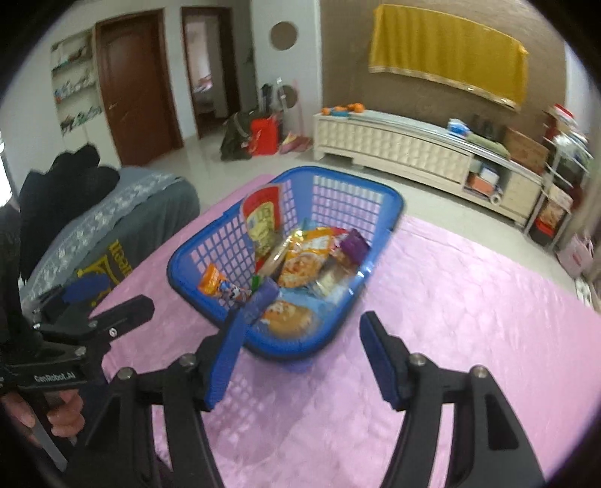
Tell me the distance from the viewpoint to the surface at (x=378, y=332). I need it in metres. 0.093 metres
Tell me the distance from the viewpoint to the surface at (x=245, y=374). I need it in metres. 0.244 metres
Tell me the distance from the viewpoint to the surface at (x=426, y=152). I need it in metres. 1.219 metres
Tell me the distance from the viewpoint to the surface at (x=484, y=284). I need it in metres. 0.311 metres
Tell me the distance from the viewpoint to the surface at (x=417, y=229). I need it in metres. 0.415 metres
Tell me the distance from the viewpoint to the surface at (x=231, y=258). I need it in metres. 0.282 metres
